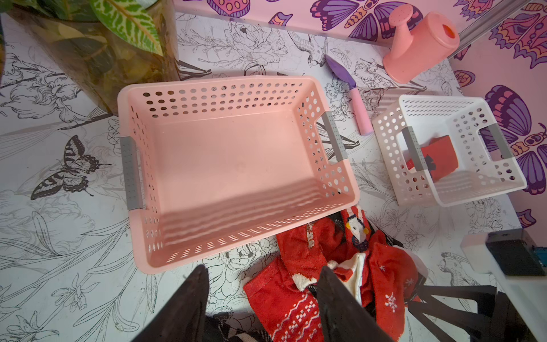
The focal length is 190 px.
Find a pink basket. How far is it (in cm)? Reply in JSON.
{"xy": [232, 166], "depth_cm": 32.5}
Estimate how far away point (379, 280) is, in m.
0.27
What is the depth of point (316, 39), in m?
0.48
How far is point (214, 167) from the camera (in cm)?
31.6
